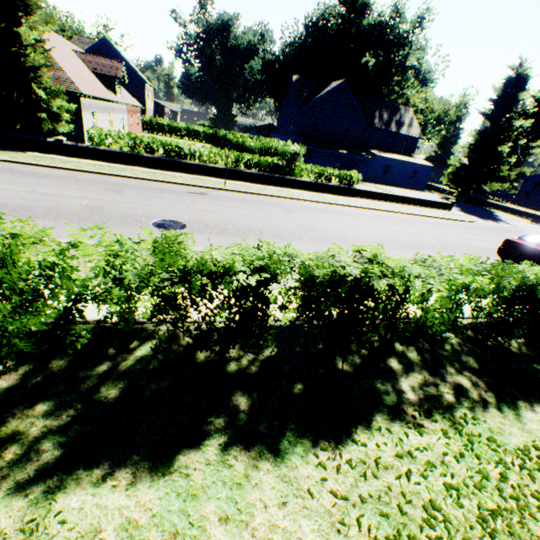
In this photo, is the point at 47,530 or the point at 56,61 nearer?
the point at 47,530

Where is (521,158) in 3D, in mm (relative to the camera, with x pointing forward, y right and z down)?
(64500, 60166, -26707)

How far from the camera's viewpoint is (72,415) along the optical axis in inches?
126

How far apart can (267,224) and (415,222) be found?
1154 cm

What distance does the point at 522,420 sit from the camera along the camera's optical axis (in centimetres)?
440

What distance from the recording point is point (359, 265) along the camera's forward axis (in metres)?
4.27

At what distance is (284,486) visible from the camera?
2.96 metres

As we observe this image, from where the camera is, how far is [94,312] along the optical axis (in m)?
4.68

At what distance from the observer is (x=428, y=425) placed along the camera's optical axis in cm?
398

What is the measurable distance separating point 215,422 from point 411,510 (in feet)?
7.90

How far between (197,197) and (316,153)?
31.0 metres

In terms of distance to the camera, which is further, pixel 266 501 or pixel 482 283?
pixel 482 283

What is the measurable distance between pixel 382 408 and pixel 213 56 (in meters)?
88.3

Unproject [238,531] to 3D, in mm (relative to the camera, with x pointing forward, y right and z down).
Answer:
(2557, -300, 2481)

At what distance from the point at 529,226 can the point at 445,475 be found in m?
32.2

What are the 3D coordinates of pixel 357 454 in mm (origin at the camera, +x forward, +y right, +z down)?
(3416, 1105, 2332)

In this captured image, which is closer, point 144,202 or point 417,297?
point 417,297

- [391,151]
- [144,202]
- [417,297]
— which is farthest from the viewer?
[391,151]

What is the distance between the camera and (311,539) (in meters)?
2.60

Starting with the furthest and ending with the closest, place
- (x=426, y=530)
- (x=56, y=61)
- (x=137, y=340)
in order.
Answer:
(x=56, y=61) > (x=137, y=340) > (x=426, y=530)

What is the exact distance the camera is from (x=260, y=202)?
581 inches

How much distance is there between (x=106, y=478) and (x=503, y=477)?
474 cm

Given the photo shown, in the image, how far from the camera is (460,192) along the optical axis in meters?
38.6
